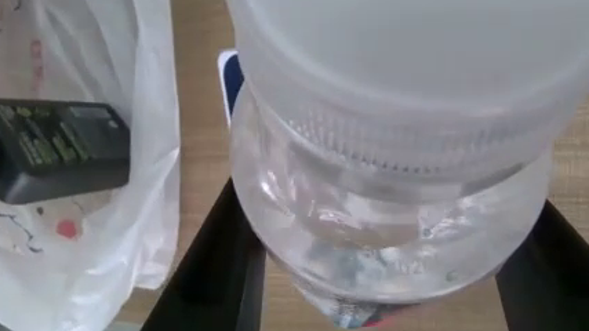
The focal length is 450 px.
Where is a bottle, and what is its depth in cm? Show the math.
Location: (44, 148)
Endpoints: (11, 99), (11, 203)
Apparent span = 203 - 99 = 104 px
Physical span ≈ 6.6 cm
Distance from the camera = focal length · physical span / apparent span = 450 · 6.6 / 104 = 28.6 cm
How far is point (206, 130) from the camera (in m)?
0.32
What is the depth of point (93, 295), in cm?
28.0
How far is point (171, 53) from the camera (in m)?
0.27
